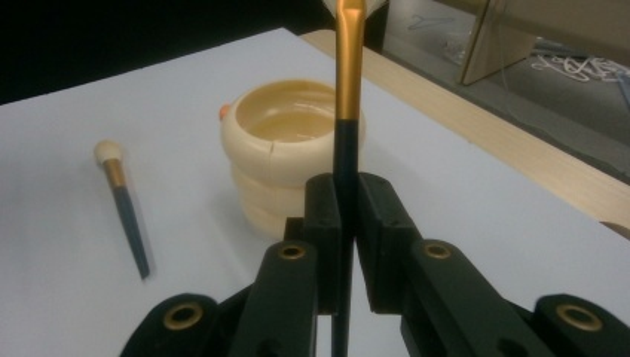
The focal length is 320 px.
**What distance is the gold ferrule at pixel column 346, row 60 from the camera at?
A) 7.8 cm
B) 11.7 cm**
A

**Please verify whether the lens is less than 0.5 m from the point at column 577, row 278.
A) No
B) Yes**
B

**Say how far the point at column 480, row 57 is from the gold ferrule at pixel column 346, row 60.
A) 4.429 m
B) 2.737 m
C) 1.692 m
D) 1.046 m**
C

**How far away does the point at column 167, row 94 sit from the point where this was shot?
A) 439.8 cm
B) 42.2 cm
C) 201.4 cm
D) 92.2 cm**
B

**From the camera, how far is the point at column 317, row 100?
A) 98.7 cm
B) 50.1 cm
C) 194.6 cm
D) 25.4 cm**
D

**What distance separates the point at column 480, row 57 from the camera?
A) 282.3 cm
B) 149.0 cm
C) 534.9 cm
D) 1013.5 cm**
B

